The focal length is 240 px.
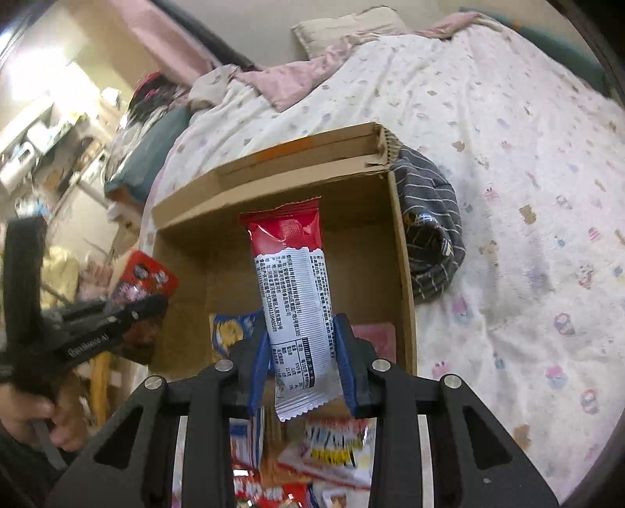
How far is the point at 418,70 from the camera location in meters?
0.435

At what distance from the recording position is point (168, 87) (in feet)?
2.137

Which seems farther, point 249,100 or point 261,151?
point 249,100

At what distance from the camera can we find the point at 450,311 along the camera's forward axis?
0.732ft

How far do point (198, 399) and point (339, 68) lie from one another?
2.784 feet

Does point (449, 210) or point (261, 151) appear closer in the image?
point (449, 210)

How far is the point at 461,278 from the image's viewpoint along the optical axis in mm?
227

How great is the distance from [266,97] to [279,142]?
0.991ft

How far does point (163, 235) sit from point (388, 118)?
43.3 cm

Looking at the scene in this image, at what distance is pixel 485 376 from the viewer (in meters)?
0.166

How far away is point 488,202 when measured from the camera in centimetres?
22.2

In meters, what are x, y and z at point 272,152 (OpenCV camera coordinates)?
(-0.049, -0.175, 0.362)

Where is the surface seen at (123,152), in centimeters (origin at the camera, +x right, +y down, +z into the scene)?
(-63.0, -37.8, 60.6)

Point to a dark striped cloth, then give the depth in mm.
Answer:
(430, 218), 215 mm

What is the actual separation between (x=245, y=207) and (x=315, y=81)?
0.624m

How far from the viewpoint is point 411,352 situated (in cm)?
14.4

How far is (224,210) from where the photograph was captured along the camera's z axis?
23.3cm

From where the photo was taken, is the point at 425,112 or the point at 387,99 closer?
the point at 425,112
